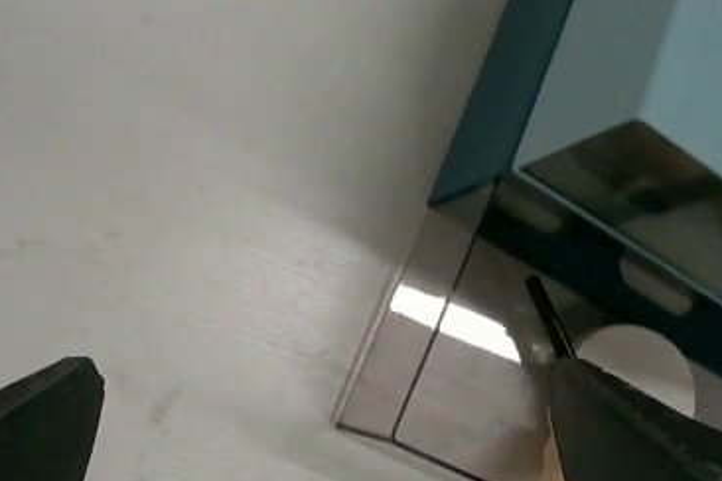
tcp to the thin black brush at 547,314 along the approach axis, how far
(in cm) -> 17.6
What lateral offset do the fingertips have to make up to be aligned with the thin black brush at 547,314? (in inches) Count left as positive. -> -4.2
